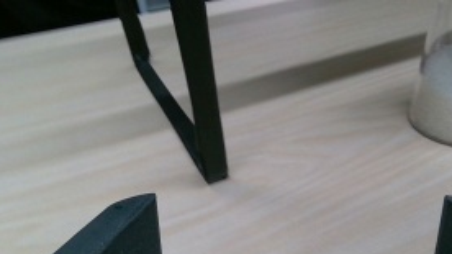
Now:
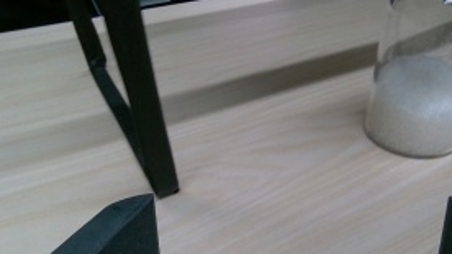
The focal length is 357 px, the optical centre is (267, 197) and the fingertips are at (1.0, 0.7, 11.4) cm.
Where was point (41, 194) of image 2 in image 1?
[96, 178]
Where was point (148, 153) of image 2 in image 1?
[201, 139]
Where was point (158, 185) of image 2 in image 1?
[209, 171]
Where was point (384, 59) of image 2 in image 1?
[431, 50]
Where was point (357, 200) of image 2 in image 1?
[403, 188]
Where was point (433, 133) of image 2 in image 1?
out of view
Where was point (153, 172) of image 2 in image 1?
[205, 158]
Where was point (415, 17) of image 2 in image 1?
out of view
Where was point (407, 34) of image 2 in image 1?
out of view
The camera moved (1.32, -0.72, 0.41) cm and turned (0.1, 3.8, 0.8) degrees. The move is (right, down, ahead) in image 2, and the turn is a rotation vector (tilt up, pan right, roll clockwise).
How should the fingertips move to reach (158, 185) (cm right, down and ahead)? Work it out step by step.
Same point in image 1: (209, 171)
Lens distortion: small
Corrected for the turn = (209, 171) rotated by (-0.1, -3.8, -0.8) degrees = (184, 172)
Parallax in x = 184 − 158 = 26 px
Pixels from centre = 184 − 267 = -83 px
Depth = (focal length × move right − pixels from centre × move ahead) / parallax = (357 × 1.32 − (-83) × 0.41) / 26 = (471.24 − (-34.03)) / 26 = 505.27 / 26 = 19.4 cm
Right of the camera = (x − centre x) × depth / focal length = (158 − 267) × 19.4 / 357 = -5.9 cm
Down from the camera = (y − centre y) × depth / focal length = (185 − 197) × 19.4 / 357 = -0.7 cm
Offset = (right, down, depth) − fingertips = (-5.9, -0.7, 19.4) − (1.0, 0.7, 11.4) = (-6.9, -1.4, 8.0) cm
Between the fingers? no
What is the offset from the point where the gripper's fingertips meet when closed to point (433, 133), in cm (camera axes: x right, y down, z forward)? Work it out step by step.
Same point in image 1: out of view, so can't triangulate
Estimated depth ≈ 21.5 cm
Right of the camera = (x − centre x) × depth / focal length = (433 − 267) × 21.5 / 357 = 10.0 cm
Down from the camera = (y − centre y) × depth / focal length = (133 − 197) × 21.5 / 357 = -3.9 cm
Offset = (right, down, depth) − fingertips = (10.0, -3.9, 21.5) − (1.0, 0.7, 11.4) = (9.0, -4.6, 10.1) cm
Between the fingers? no
